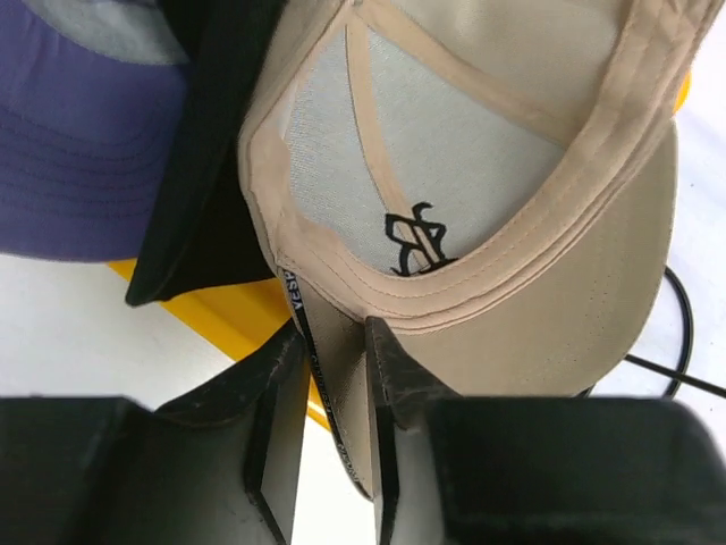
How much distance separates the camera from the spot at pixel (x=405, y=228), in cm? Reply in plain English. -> Along the camera's viewing axis, the spot at pixel (x=405, y=228) is 18.3cm out.
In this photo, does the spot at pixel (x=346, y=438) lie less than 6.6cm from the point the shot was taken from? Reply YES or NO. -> NO.
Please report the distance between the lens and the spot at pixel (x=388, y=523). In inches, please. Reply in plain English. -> The spot at pixel (x=388, y=523) sits 3.0in from the camera.
